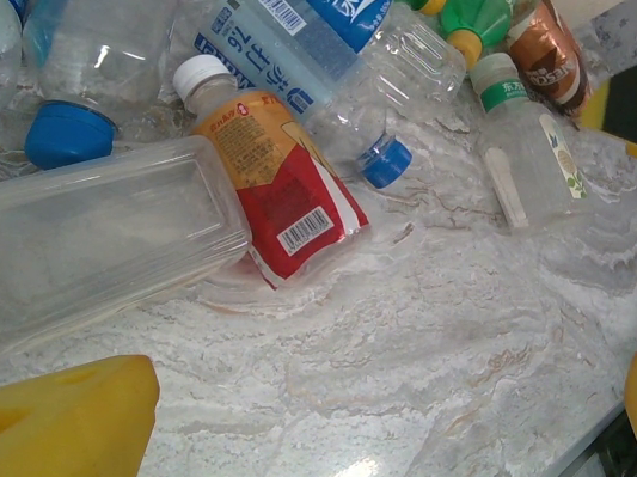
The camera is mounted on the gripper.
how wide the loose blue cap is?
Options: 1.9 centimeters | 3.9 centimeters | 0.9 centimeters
1.9 centimeters
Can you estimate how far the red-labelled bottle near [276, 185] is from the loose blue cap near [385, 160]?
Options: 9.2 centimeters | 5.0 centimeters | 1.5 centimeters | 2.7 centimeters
9.2 centimeters
